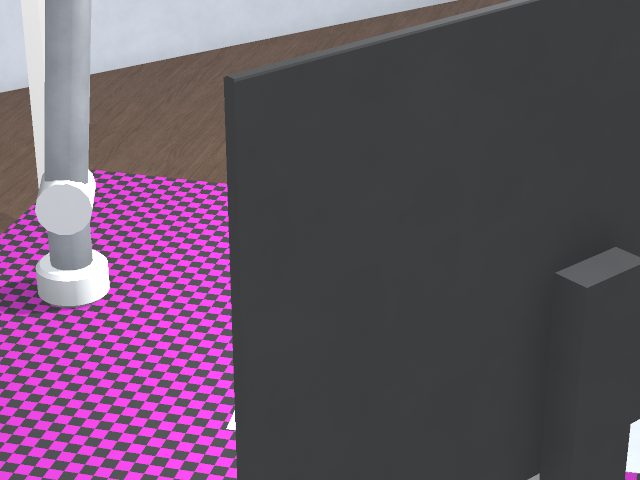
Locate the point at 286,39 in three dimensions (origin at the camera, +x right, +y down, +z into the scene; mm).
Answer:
(-97, -578, 4178)

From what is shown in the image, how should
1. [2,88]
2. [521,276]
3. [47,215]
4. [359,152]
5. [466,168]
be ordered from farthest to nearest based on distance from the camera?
1. [2,88]
2. [47,215]
3. [521,276]
4. [466,168]
5. [359,152]

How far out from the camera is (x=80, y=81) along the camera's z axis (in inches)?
52.17

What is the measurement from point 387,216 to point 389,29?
356.7 cm

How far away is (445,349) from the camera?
818 mm

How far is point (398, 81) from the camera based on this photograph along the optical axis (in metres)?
0.72

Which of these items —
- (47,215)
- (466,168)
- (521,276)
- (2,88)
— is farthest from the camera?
(2,88)

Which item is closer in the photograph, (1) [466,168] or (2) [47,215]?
(1) [466,168]

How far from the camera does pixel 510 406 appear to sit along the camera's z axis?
34.55 inches

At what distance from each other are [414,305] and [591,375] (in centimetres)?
14.9

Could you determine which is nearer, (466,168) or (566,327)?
(466,168)

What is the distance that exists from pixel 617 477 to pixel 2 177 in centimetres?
253.3

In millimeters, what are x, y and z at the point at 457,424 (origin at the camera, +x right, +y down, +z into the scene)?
(81, 108, 849)

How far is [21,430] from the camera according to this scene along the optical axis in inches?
47.81

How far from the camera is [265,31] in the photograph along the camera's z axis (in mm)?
4173

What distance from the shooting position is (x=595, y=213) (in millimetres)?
867

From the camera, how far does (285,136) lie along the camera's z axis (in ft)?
2.25

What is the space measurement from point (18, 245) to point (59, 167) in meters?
0.21

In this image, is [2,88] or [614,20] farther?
[2,88]

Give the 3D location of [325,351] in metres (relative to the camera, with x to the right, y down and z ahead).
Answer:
(0.003, 0.058, 0.754)

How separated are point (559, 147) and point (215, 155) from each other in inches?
102.45

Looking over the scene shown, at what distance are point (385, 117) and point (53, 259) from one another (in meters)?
0.74

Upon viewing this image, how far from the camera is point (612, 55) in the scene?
32.50 inches
